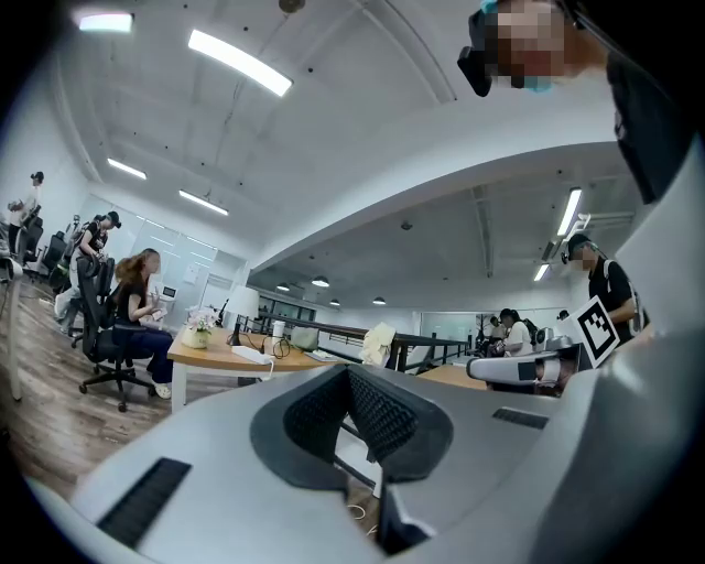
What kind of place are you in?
You are in a large indoor office or workshop space with desks, chairs and several people.

Which is the closer of the two, the spot at pixel (x=474, y=290) or the strip at (x=251, y=354)?
the strip at (x=251, y=354)

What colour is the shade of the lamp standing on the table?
White

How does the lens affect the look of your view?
Wide fisheye distortion with dark corners

